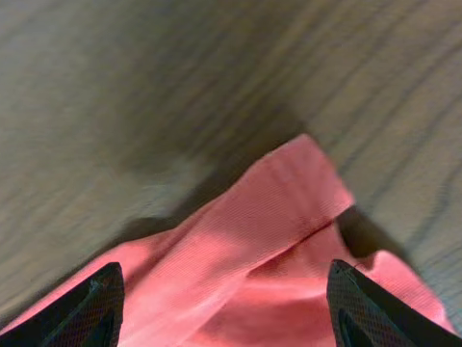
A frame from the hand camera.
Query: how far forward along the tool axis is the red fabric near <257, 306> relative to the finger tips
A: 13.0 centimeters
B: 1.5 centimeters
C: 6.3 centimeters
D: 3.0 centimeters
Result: D
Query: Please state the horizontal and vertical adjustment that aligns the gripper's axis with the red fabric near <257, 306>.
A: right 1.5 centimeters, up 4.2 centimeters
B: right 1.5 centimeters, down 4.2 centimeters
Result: B
